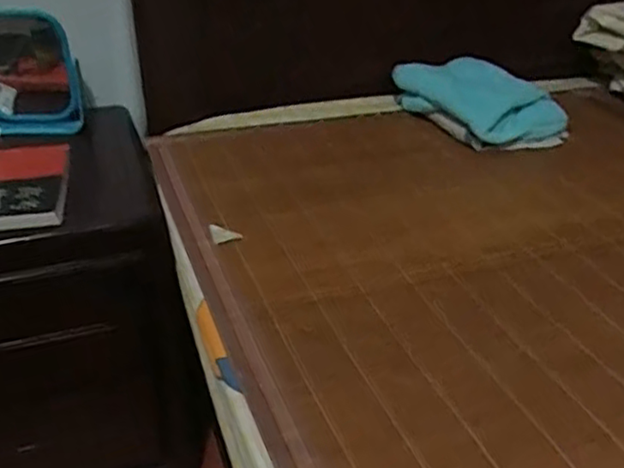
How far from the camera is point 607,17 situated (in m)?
1.136

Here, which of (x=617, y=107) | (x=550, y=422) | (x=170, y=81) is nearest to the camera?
(x=550, y=422)

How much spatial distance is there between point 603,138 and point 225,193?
582mm

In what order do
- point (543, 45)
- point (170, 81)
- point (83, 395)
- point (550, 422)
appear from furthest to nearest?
point (543, 45) > point (170, 81) > point (83, 395) > point (550, 422)

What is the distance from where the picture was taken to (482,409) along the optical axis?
0.547m

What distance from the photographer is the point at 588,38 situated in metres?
1.164

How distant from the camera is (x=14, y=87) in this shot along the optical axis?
1088 millimetres

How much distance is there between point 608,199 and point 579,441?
38.4 cm

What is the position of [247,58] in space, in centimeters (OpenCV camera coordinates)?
(-9.9, -26.8, 104.1)

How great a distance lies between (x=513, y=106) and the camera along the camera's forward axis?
97.5cm

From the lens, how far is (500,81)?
3.258 feet

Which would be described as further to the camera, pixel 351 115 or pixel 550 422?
pixel 351 115

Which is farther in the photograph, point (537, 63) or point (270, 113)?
point (537, 63)

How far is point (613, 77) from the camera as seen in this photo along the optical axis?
1.175 metres

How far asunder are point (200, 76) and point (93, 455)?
0.577 metres

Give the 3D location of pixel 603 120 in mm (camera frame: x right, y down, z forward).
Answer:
(455, -178, 1078)

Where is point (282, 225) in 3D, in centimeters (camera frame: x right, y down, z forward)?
(-3.3, -1.0, 76.4)

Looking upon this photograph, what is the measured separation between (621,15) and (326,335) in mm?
859

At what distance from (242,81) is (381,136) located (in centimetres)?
24.7

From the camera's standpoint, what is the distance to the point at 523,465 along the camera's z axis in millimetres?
508

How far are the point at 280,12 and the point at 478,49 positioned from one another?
17.28 inches

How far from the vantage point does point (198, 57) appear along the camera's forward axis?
0.987 meters
